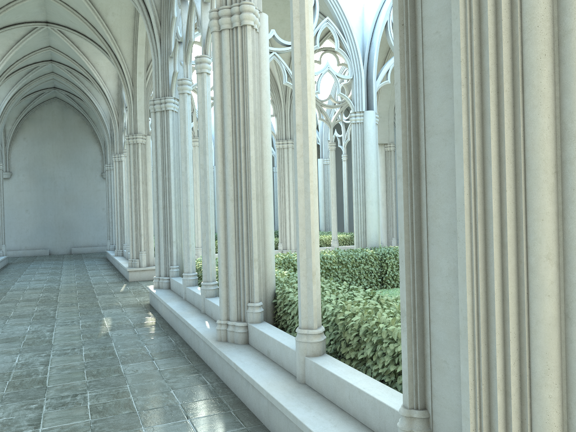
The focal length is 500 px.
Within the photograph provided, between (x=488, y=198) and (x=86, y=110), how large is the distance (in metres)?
25.3

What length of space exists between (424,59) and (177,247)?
8012 mm

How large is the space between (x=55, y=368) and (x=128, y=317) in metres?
2.87

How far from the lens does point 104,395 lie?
16.4 ft

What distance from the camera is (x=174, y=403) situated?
4732 millimetres

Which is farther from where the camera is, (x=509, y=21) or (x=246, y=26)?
(x=246, y=26)

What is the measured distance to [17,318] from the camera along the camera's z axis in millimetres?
8986

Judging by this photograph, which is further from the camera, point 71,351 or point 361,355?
point 71,351

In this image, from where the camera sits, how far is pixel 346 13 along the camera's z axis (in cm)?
1136

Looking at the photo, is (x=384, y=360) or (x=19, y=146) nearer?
(x=384, y=360)

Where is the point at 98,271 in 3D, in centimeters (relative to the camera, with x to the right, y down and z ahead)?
(-623, 184, 1637)

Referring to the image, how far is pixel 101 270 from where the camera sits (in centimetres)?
1686

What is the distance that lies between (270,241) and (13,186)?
22511 mm

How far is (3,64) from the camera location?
52.5 ft

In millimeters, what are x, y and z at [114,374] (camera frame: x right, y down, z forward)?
(-1957, 1792, 5625)

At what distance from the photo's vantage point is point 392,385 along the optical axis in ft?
12.3

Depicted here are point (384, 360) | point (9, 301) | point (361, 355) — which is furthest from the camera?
point (9, 301)

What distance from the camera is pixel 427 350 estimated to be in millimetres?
2411

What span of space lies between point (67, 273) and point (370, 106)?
11.1m

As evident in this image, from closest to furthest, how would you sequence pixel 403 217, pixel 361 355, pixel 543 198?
pixel 543 198 < pixel 403 217 < pixel 361 355

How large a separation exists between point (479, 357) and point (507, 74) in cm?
116

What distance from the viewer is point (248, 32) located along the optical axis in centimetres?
541

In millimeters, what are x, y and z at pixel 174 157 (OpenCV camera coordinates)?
(-2213, -1148, 9741)
